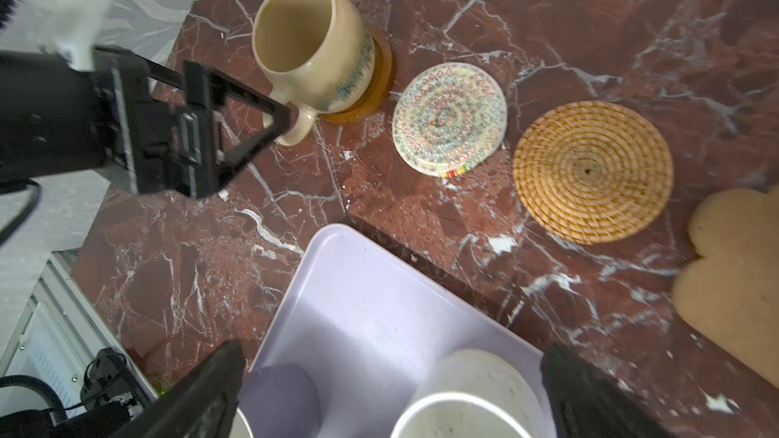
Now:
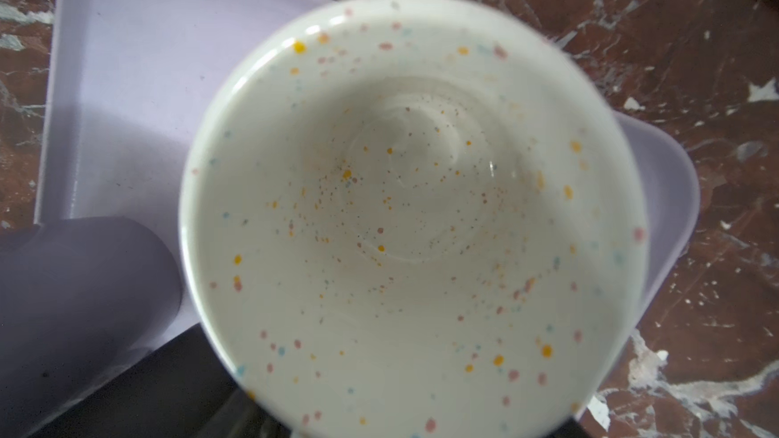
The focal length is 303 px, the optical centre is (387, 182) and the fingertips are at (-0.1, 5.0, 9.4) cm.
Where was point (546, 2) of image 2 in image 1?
[563, 309]
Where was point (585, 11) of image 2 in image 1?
[587, 319]
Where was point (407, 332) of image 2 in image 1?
out of view
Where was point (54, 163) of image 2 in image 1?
[275, 327]
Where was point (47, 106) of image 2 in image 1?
[284, 298]
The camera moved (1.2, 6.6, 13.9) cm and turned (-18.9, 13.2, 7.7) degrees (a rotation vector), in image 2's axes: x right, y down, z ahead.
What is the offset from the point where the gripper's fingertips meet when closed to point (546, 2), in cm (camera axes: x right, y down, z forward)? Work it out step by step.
In image 1: (563, 309)
Lens distortion: small, but non-square pixels can throw off triangulation
Estimated depth ≈ 13.2 cm
Right of the camera ≈ 7.0 cm
Down from the camera ≈ -7.4 cm
Offset = (right, down, depth) - fingertips = (7.0, -7.4, 13.2) - (-0.1, 5.0, 9.4) = (7.1, -12.4, 3.8) cm
Between the fingers? no
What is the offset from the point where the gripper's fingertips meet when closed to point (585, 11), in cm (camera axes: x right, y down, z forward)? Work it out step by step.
In image 1: (587, 319)
Lens distortion: small, but non-square pixels can throw off triangulation
Estimated depth ≈ 13.1 cm
Right of the camera ≈ 8.6 cm
Down from the camera ≈ -7.0 cm
Offset = (right, down, depth) - fingertips = (8.6, -7.0, 13.1) - (-0.1, 5.0, 9.4) = (8.7, -12.0, 3.7) cm
Between the fingers? no
